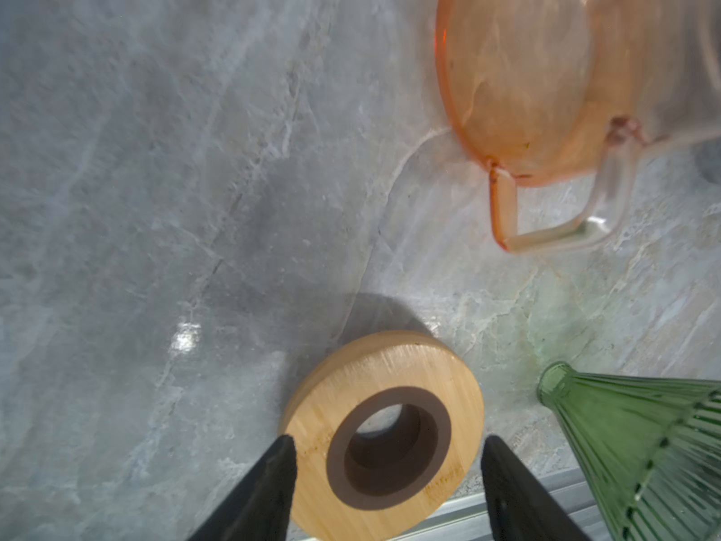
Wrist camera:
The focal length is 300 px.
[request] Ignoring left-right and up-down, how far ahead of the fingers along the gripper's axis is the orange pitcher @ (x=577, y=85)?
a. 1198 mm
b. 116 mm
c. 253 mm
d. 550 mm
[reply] b
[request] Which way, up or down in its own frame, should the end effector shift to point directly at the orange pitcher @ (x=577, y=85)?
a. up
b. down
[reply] a
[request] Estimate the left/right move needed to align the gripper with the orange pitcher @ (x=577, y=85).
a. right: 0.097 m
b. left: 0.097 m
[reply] a
